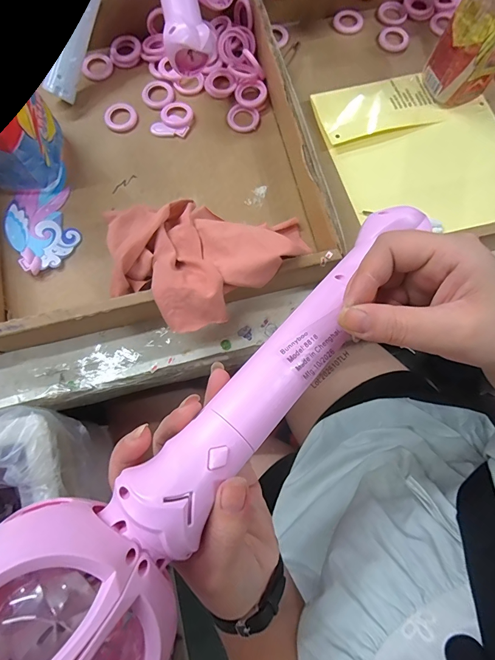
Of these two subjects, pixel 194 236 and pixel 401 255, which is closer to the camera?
pixel 401 255

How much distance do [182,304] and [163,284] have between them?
2.4 centimetres

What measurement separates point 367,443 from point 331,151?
0.331 metres

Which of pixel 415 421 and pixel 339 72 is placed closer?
pixel 415 421

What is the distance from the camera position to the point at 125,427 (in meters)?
0.525

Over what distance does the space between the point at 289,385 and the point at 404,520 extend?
148 millimetres

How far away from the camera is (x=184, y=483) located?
0.172 metres

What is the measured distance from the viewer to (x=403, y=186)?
423 mm

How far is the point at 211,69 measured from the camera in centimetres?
44.4

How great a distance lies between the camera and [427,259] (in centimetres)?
18.7

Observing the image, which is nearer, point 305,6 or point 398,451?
point 398,451

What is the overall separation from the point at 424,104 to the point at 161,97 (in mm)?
316

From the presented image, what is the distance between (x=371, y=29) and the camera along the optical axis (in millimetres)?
471

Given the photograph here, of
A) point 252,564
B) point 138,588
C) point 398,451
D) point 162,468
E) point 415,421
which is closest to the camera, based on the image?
point 138,588

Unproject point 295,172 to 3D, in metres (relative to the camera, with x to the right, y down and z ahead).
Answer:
(0.055, -0.179, 0.416)

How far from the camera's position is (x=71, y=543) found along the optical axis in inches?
5.79

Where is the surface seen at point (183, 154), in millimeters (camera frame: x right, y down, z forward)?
(-74, -203, 423)

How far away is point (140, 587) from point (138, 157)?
0.419 metres

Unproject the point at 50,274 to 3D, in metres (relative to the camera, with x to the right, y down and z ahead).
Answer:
(-0.208, -0.059, 0.387)

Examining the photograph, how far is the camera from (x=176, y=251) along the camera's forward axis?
35.1cm

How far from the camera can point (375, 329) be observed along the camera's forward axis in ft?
0.635

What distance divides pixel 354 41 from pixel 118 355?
1.596 feet

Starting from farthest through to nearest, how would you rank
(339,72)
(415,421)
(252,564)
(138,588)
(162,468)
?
1. (339,72)
2. (415,421)
3. (252,564)
4. (162,468)
5. (138,588)
